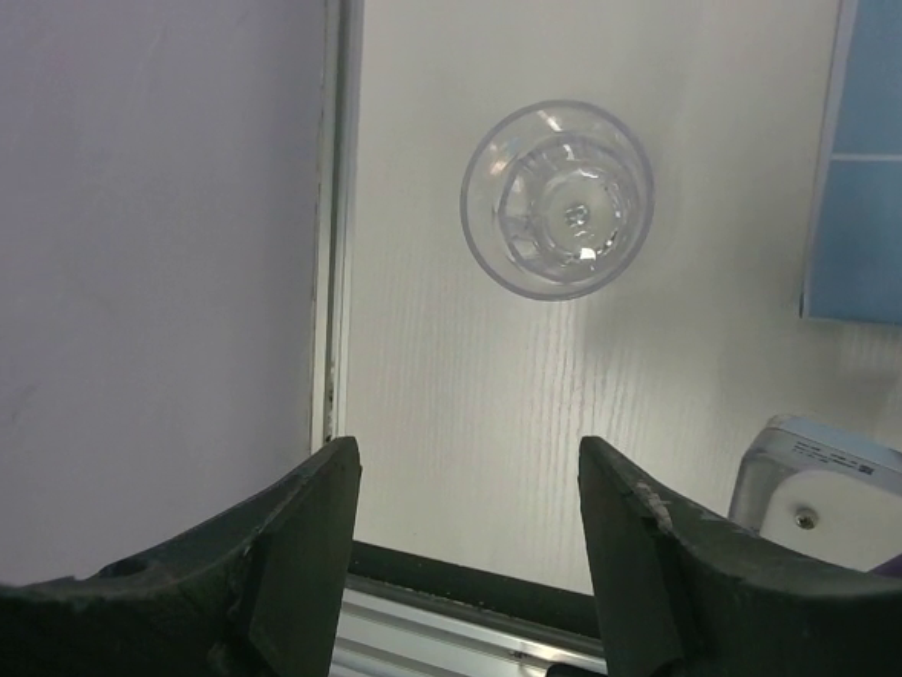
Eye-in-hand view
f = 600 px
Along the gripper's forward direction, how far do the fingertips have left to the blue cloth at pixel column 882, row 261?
14.7 cm
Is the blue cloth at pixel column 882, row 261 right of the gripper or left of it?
right
